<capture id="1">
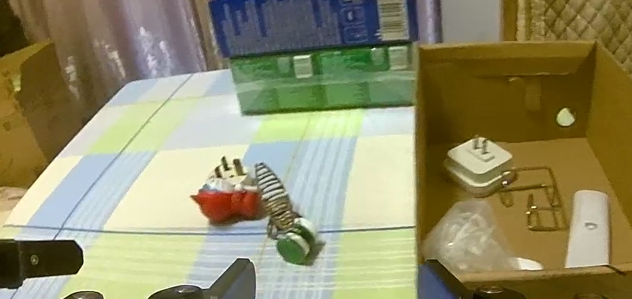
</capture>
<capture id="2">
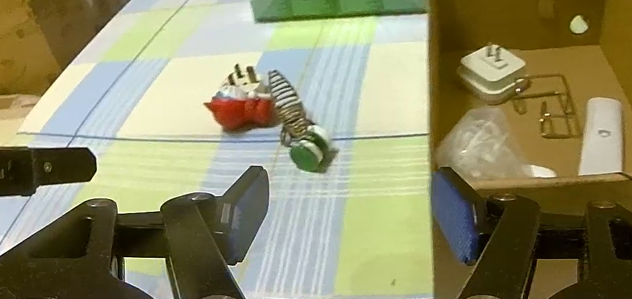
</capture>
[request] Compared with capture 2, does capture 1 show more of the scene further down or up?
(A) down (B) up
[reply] B
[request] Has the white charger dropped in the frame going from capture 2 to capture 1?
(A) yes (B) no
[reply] A
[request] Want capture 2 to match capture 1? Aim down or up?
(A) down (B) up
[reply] B
